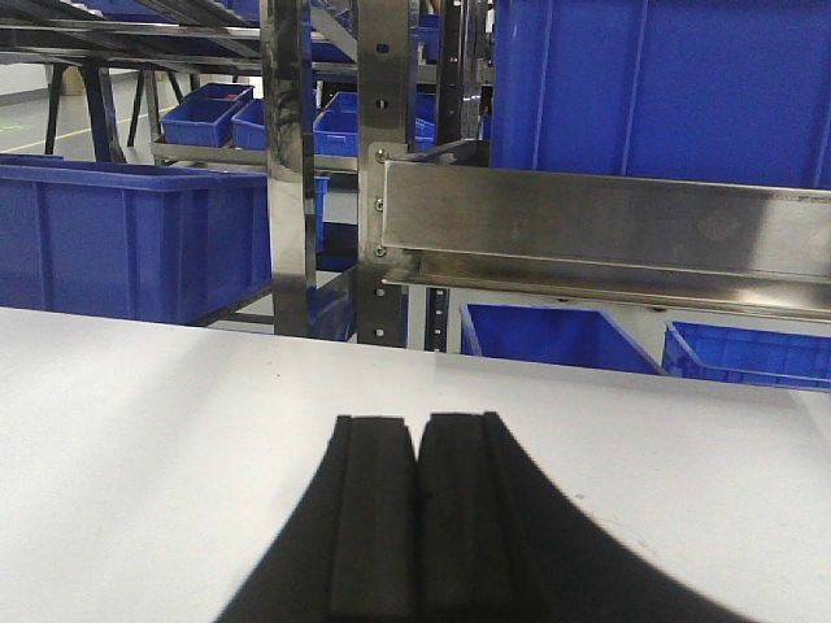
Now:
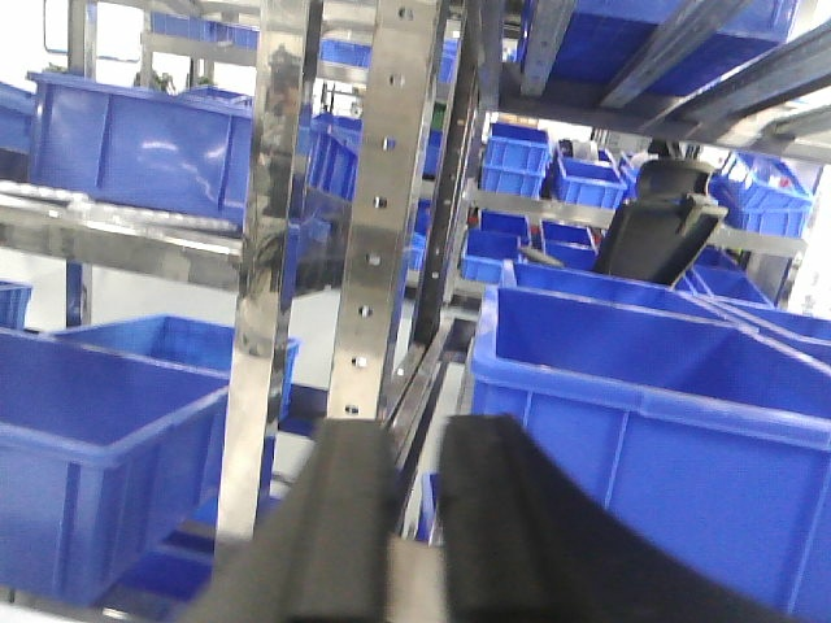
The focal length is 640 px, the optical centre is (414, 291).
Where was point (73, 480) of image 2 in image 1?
[131, 211]
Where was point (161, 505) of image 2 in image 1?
[216, 262]
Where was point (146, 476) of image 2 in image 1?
[198, 222]
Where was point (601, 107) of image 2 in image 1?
out of view
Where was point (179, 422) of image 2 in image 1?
[222, 178]
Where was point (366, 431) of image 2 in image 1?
on the gripper
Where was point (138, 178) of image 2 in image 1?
out of view
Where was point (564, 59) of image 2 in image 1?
out of view
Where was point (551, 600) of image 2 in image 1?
on the gripper
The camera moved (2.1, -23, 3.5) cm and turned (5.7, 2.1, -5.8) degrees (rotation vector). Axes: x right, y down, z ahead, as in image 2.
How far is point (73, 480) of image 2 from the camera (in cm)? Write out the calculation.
Match in image 1: (131, 211)
Lens distortion: small
Without the rotation = (131, 211) rotated by (-5.7, -2.1, 5.8) degrees = (112, 245)
Disparity in y = 245 - 480 = -235 px
Pixels from centre = 245 - 291 = -46 px
Depth = (focal length * move down - pixels from centre * move ahead) / disparity = (640 * (-23) - (-46) * 3.5) / (-235) = (-14720 - (-161)) / (-235) = -14559 / (-235) = 62.0 cm
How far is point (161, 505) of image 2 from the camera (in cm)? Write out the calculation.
Match in image 1: (216, 262)
Lens distortion: small
Without the rotation = (216, 262) rotated by (-5.7, -2.1, 5.8) degrees = (191, 304)
Disparity in y = 304 - 505 = -201 px
Pixels from centre = 304 - 291 = 13 px
Depth = (focal length * move down - pixels from centre * move ahead) / disparity = (640 * (-23) - 13 * 3.5) / (-201) = (-14720 - 45.5) / (-201) = -14765.5 / (-201) = 73.5 cm
